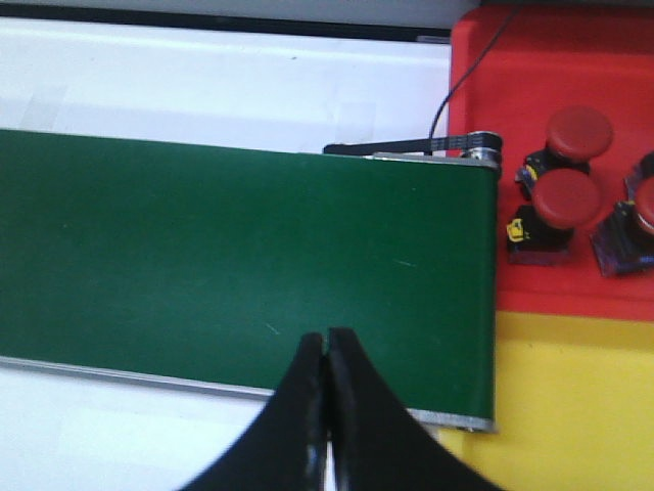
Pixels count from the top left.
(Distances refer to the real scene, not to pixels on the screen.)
The estimated distance from the point at (44, 237) to the point at (417, 314) is 23 cm.
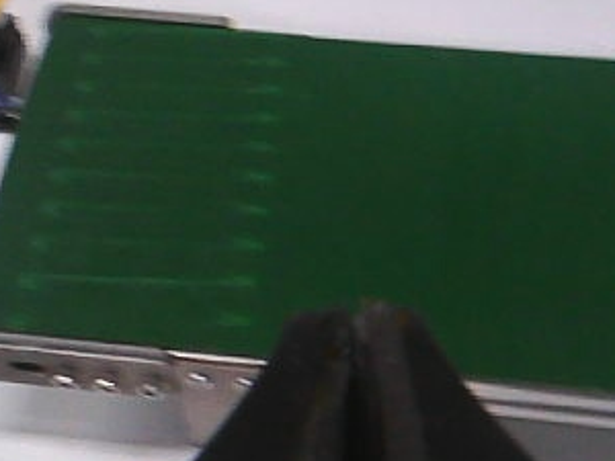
The estimated distance from the point at (519, 185) to the point at (236, 52) is 13 cm.
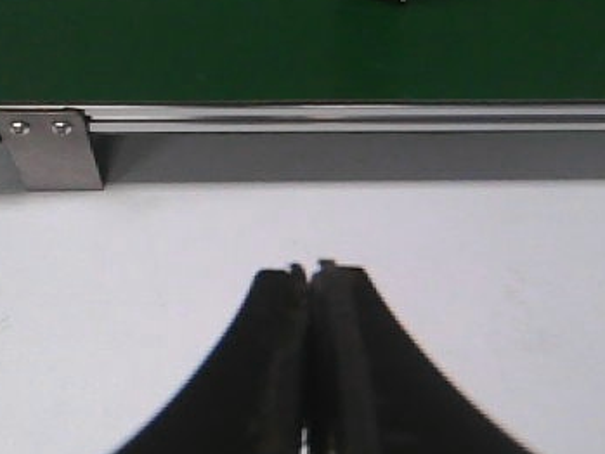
The estimated distance from the point at (526, 94) to the point at (484, 212) is 7 cm.
